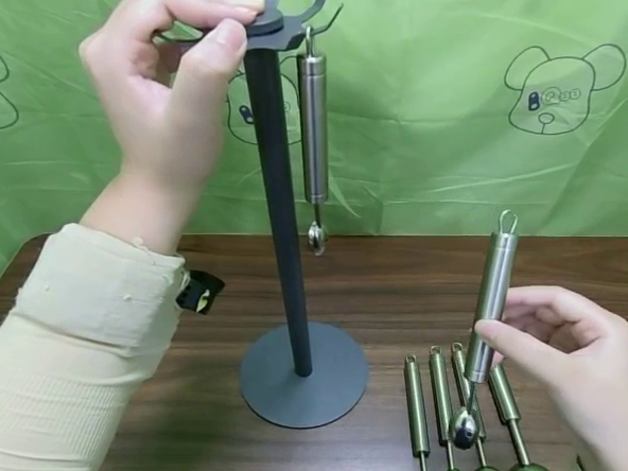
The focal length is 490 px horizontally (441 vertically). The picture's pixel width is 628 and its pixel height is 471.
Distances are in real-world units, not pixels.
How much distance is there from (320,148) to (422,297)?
0.377m

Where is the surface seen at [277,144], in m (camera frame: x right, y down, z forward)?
(-0.022, -0.061, 0.301)

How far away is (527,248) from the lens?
26.31 inches

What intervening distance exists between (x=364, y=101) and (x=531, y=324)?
316 millimetres

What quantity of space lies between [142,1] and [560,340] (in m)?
0.308

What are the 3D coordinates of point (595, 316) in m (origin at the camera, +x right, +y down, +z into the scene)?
(0.162, 0.052, 0.272)

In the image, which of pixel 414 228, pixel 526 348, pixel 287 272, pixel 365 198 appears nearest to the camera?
pixel 526 348

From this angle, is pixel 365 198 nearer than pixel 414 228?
Yes

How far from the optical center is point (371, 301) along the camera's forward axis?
608mm

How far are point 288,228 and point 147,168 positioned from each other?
0.422 ft

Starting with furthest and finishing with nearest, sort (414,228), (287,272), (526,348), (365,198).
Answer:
(414,228), (365,198), (287,272), (526,348)

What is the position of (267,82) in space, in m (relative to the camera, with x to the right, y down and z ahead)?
(-0.024, -0.091, 0.269)

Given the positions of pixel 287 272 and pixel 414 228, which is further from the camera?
pixel 414 228

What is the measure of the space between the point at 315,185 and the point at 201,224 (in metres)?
0.413

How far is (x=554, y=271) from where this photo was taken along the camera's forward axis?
2.093ft

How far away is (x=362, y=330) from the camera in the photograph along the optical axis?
1.901 ft

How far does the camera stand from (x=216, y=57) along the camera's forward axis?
200mm

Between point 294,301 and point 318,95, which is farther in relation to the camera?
point 294,301

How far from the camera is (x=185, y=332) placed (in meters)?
0.576

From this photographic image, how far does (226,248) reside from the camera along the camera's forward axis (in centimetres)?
69.6

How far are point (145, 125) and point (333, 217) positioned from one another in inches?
18.97

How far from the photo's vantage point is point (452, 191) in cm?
63.7

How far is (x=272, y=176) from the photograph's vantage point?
1.045 feet
